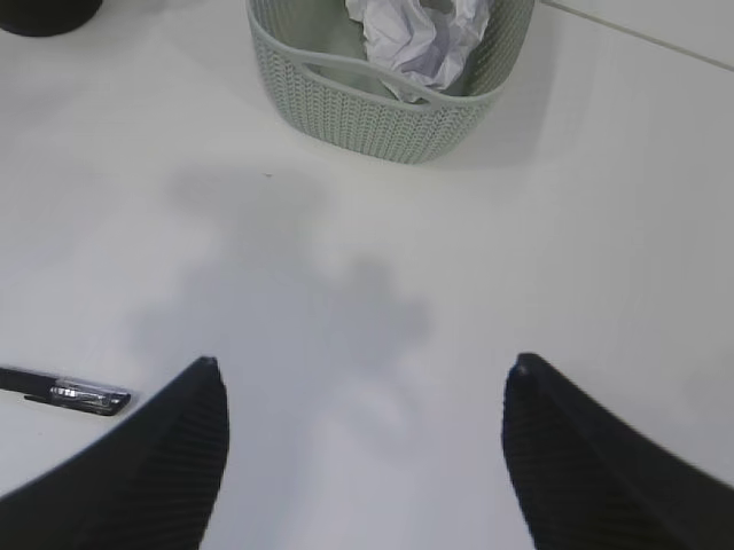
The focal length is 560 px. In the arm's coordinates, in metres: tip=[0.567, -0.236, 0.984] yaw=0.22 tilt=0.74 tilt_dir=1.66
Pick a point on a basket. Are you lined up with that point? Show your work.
Basket: at (390, 127)
Where the gripper would land, going straight down: (316, 407)
Error right in the image ≈ 0.039 m
Error up in the image ≈ 0.154 m
Image right, in the arm's axes = (cos(yaw), sin(yaw)) = (cos(0.22), sin(0.22)) = (0.976, 0.218)
Image up, in the arm's axes = (-sin(yaw), cos(yaw)) = (-0.218, 0.976)
Move = error right × image right + error up × image up = 0.039 × (0.976, 0.218) + 0.154 × (-0.218, 0.976) = (0.004, 0.159) m
Target = tip + move = (0.567, -0.236) + (0.004, 0.159) = (0.571, -0.077) m
Distance to move = √(0.004² + 0.159²) = 0.159 m
Lined up (within 0.02 m)? 0.159 ≥ 0.02, so no
